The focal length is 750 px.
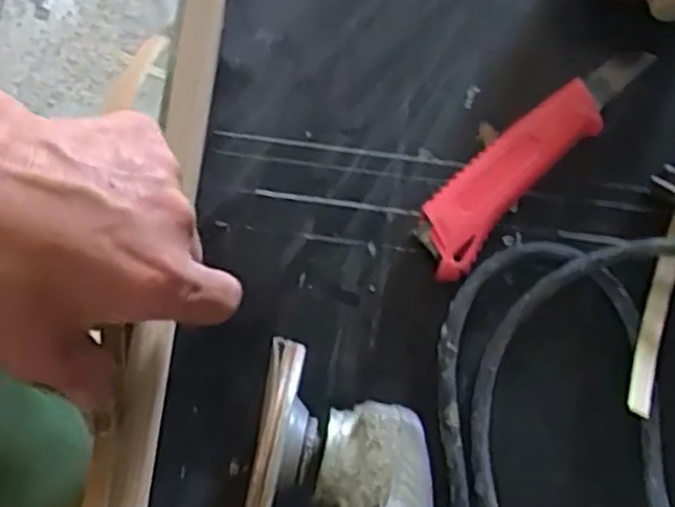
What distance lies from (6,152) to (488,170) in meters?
0.225

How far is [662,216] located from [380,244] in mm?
150

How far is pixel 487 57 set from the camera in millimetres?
411

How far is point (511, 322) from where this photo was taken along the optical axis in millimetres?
374

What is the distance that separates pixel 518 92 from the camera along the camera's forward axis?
40.6 centimetres

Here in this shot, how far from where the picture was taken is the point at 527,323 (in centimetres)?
37.4

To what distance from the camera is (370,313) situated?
39.1 cm

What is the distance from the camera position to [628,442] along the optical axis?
368 millimetres

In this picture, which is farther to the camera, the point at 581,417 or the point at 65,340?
the point at 581,417

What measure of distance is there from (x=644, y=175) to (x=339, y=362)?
0.190m

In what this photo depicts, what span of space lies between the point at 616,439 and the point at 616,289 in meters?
0.075

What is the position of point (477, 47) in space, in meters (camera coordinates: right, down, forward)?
(0.078, -0.114, 0.411)

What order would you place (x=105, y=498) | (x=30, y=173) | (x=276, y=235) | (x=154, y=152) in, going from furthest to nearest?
(x=276, y=235)
(x=105, y=498)
(x=154, y=152)
(x=30, y=173)

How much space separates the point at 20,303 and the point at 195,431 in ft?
0.444

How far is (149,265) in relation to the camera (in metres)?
0.290

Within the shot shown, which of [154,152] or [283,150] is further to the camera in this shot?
[283,150]

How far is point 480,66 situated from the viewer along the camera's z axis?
41.1 cm

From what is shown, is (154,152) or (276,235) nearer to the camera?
(154,152)

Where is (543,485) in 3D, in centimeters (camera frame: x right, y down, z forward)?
(10.3, 11.6, 36.9)

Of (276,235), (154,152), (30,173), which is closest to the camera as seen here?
(30,173)

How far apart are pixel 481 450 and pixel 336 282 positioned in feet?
0.372

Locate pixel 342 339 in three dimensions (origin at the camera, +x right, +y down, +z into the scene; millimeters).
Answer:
(3, 46, 395)

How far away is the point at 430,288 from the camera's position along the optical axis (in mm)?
396
